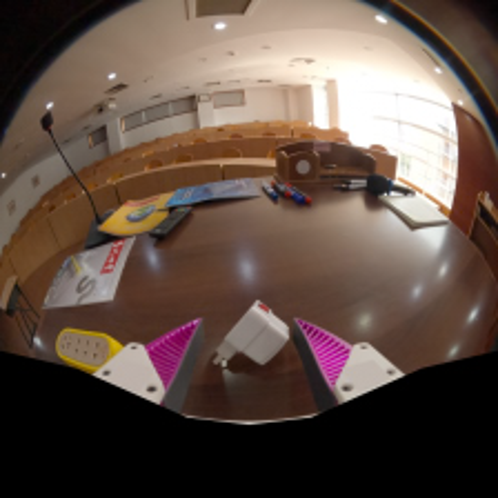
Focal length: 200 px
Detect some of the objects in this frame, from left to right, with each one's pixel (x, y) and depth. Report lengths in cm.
black gooseneck microphone: [94, 238]; 41.6 cm
wooden chair: [112, 178]; 293.9 cm
yellow booklet: [134, 216]; 51.9 cm
black remote control: [176, 216]; 45.4 cm
wooden chair: [181, 158]; 276.7 cm
blue brochure: [225, 190]; 60.2 cm
wooden chair: [232, 152]; 242.9 cm
white power adapter: [259, 334]; 15.1 cm
wooden desk organizer: [303, 161]; 58.4 cm
black handheld microphone: [376, 183]; 52.5 cm

